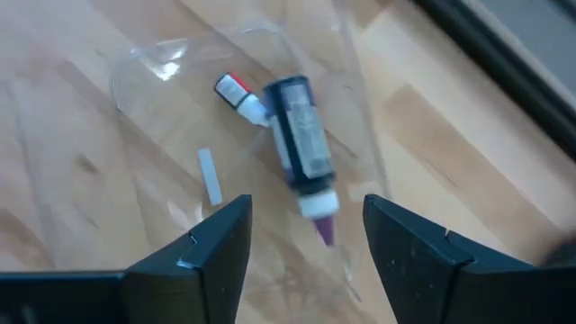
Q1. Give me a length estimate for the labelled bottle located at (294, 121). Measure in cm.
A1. 13.0 centimetres.

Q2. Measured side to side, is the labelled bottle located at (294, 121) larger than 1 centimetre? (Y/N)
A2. Y.

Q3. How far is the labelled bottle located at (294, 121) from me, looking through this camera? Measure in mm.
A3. 191 millimetres.

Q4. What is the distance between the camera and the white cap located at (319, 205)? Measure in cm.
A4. 19.8 centimetres.

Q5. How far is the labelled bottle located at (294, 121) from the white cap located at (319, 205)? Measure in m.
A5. 0.059 metres.

